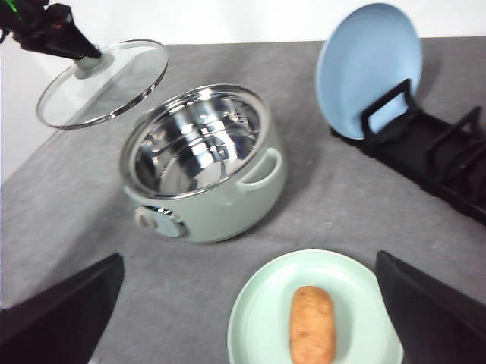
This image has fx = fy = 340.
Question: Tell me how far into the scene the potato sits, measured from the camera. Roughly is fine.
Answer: ~37 centimeters

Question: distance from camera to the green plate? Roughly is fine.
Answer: ~45 centimeters

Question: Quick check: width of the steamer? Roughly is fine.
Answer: ~23 centimeters

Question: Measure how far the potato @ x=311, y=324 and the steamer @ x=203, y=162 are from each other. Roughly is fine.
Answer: ~34 centimeters

